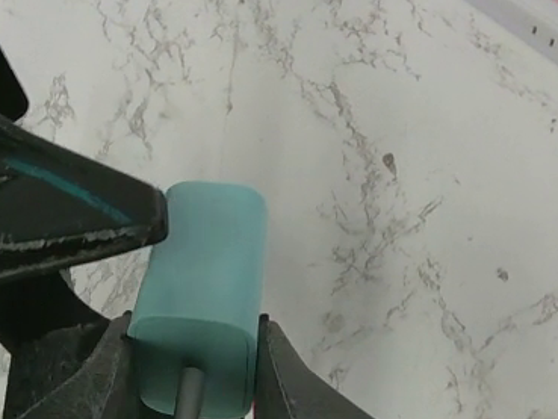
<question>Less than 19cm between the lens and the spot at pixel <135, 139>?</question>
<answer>No.</answer>
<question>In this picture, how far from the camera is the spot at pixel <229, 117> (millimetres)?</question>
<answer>425mm.</answer>
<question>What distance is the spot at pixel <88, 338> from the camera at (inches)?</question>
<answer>7.4in.</answer>
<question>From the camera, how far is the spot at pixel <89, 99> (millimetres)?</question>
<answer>464mm.</answer>
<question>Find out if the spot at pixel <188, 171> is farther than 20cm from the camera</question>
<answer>Yes.</answer>
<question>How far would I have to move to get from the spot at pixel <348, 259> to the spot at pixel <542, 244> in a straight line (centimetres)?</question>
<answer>10.5cm.</answer>
